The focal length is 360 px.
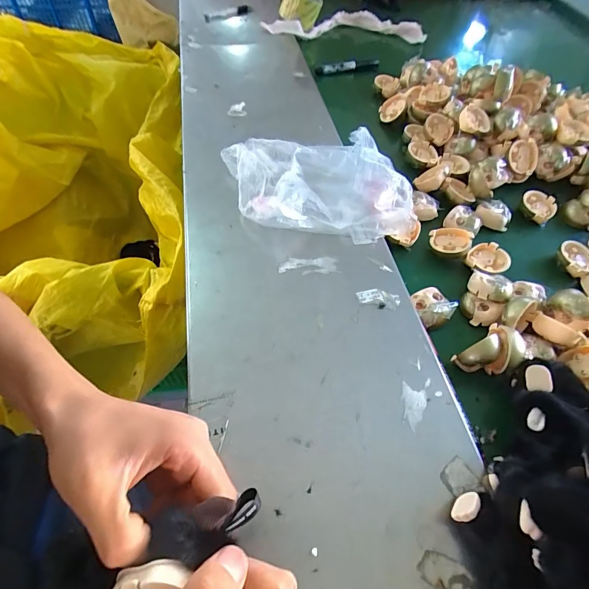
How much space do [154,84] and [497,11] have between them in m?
1.042

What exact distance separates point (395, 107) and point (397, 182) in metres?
0.246

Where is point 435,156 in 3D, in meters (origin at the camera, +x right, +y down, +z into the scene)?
(0.217, -0.213, 0.556)

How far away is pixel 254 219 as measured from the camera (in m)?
0.432

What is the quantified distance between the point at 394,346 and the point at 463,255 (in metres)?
0.175

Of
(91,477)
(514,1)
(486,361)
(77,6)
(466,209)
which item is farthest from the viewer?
(77,6)

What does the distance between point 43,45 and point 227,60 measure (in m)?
0.464

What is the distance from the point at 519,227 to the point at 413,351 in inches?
11.76

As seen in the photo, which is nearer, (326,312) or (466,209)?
(326,312)

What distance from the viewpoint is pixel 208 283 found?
394mm

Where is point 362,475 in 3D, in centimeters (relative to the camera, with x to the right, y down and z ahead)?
(5.5, 14.7, 29.3)

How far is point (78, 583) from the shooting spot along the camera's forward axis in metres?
0.303

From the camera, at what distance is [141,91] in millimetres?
888

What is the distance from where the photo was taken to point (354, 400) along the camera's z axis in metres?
0.327

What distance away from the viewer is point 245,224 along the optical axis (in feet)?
1.469

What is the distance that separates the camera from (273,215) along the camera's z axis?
1.362 ft

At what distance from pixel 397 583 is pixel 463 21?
145.9 centimetres

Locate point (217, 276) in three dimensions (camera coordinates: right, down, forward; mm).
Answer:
(-86, -20, 402)

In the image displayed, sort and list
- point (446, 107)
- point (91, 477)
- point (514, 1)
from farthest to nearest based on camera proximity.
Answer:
point (514, 1)
point (446, 107)
point (91, 477)

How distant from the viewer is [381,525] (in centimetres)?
27.4

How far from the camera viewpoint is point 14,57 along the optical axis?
817 mm

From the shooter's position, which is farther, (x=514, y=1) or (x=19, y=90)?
(x=514, y=1)

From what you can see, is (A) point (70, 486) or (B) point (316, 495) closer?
(A) point (70, 486)
